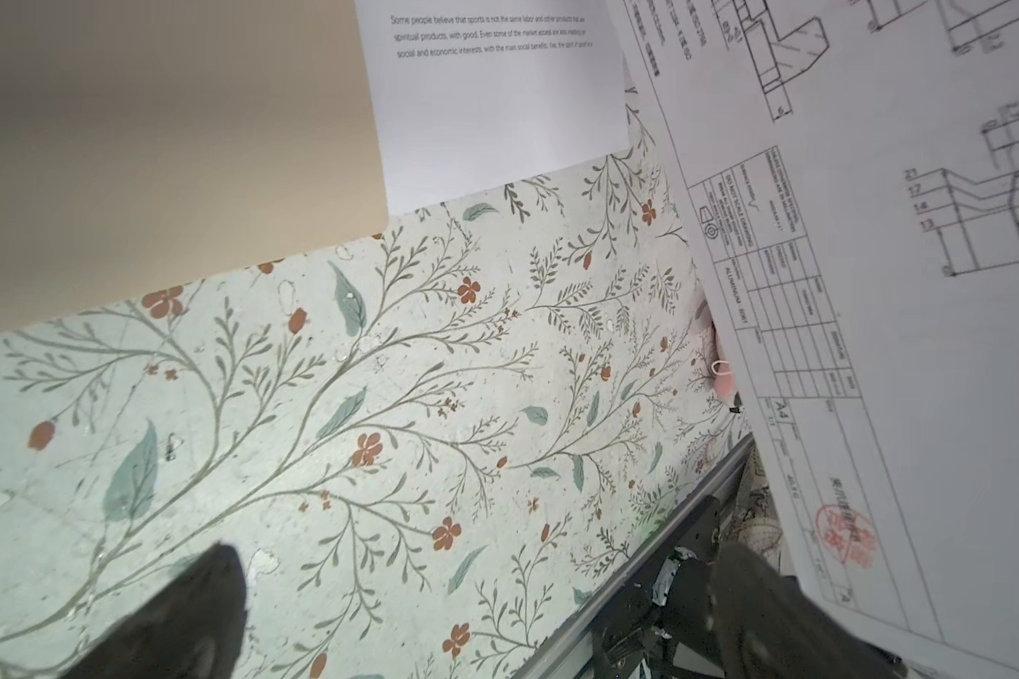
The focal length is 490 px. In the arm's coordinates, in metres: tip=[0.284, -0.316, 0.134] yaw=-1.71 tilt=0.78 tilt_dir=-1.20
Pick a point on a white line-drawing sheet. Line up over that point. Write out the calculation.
White line-drawing sheet: at (925, 47)
Spot straight below the gripper: (259, 402)
Error right in the picture ≈ 0.134 m
Error up in the picture ≈ 0.111 m
Picture right, in the arm's axes = (cos(yaw), sin(yaw)) = (cos(-1.71), sin(-1.71)) = (-0.139, -0.990)
Picture up, in the arm's axes = (-sin(yaw), cos(yaw)) = (0.990, -0.139)
Move = error right × picture right + error up × picture up = 0.134 × (-0.139, -0.990) + 0.111 × (0.990, -0.139) = (0.091, -0.148) m
Goal = tip + move = (0.284, -0.316) + (0.091, -0.148) = (0.375, -0.464) m
Length of the move = √(0.091² + (-0.148)²) = 0.174 m
Lined up to begin with (within 0.02 m)? 0.174 ≥ 0.02, so no
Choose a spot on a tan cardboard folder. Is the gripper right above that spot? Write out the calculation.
Tan cardboard folder: at (100, 117)
Spot straight below the gripper: (259, 402)
Error right in the picture ≈ -0.044 m
Error up in the picture ≈ 0.095 m
Picture right, in the arm's axes = (cos(yaw), sin(yaw)) = (cos(-1.71), sin(-1.71)) = (-0.139, -0.990)
Picture up, in the arm's axes = (-sin(yaw), cos(yaw)) = (0.990, -0.139)
Move = error right × picture right + error up × picture up = -0.044 × (-0.139, -0.990) + 0.095 × (0.990, -0.139) = (0.100, 0.030) m
Goal = tip + move = (0.284, -0.316) + (0.100, 0.030) = (0.384, -0.286) m
Length of the move = √(0.100² + 0.030²) = 0.104 m
Lined up (within 0.02 m)? 0.104 ≥ 0.02, so no
